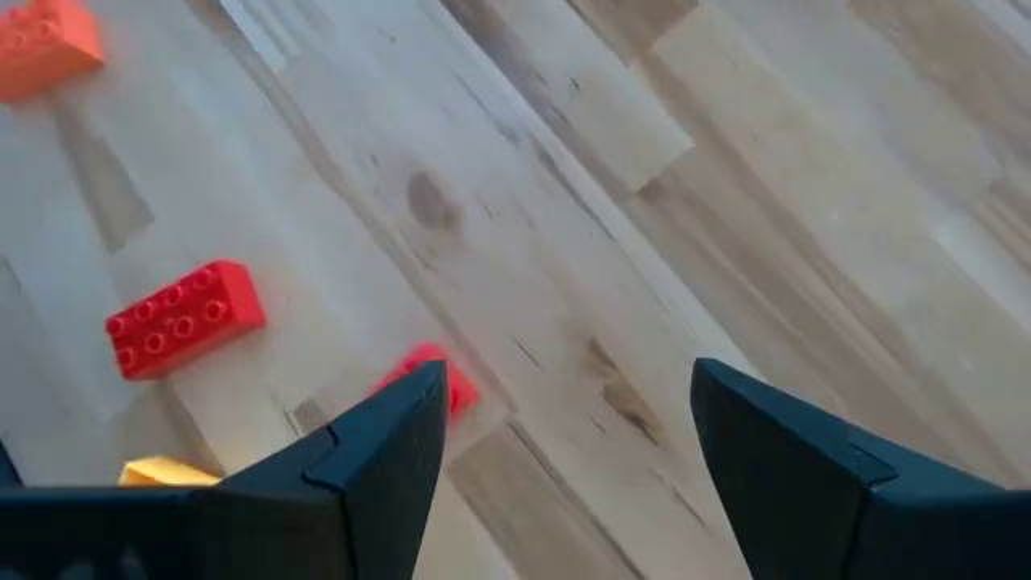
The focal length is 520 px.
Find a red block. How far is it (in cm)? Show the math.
Location: (202, 311)
Opposite edges: (116, 354), (251, 287)
Size in the image = sqrt((251 - 116)**2 + (354 - 287)**2) = 151 px
Physical size ~ 6.6 cm
Depth = focal length * physical size / size in the image = 520 * 6.6 / 151 = 22.7 cm
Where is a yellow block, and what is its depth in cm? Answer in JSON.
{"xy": [158, 469], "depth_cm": 23.1}
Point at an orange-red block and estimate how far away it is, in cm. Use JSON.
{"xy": [52, 49], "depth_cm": 26.5}
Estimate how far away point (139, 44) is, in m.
0.28
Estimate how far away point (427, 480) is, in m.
0.09
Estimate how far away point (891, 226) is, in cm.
21.2
